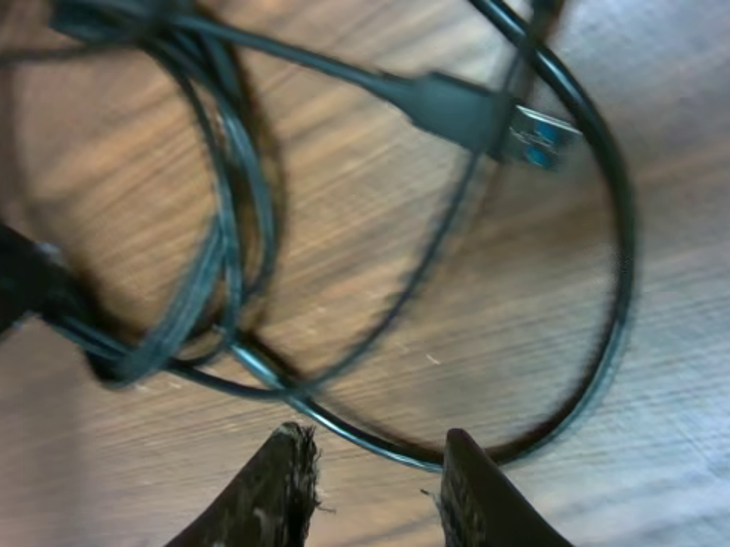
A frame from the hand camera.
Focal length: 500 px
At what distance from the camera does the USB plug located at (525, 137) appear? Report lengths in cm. Roughly 11.9 cm.
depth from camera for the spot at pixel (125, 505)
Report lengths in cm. Roughly 24.2 cm.
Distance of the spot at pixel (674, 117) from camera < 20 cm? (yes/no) Yes.
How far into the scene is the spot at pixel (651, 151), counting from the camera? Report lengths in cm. Roughly 10.9 cm.
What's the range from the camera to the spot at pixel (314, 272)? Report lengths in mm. Roughly 157 mm.
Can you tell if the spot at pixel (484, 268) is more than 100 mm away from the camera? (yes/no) Yes.
